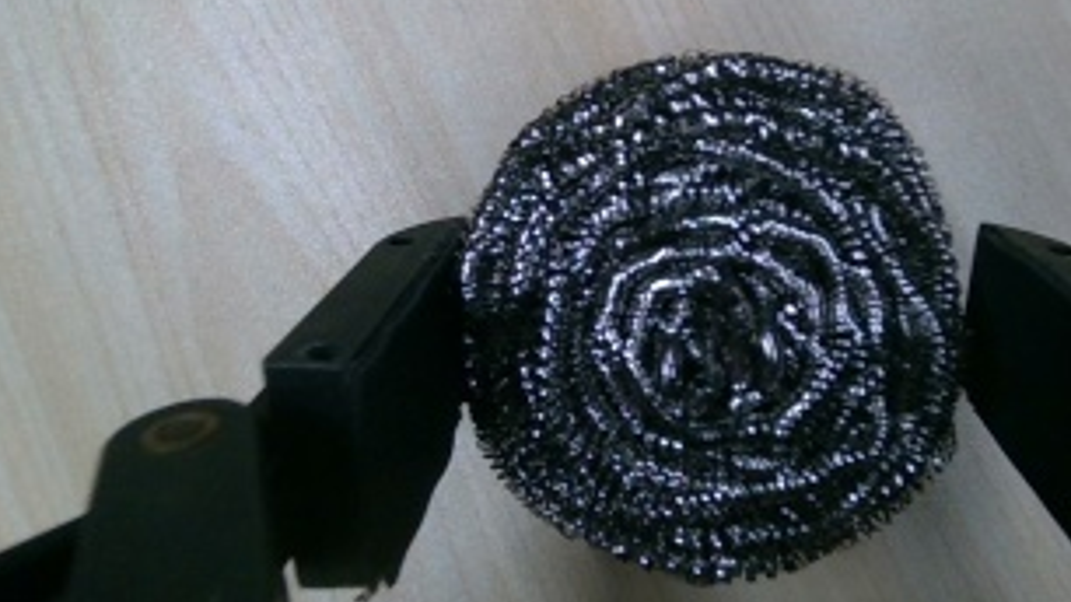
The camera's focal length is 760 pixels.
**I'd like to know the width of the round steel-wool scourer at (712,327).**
Around 50 mm, I'd say.

